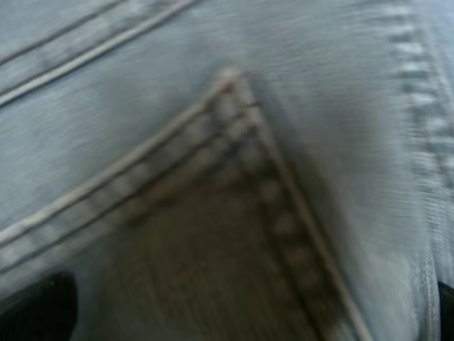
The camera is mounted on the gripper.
the denim seen at <200, 134> left or right of hand: left
Hand cam up/down from the gripper axis for the denim seen at <200, 134>: up
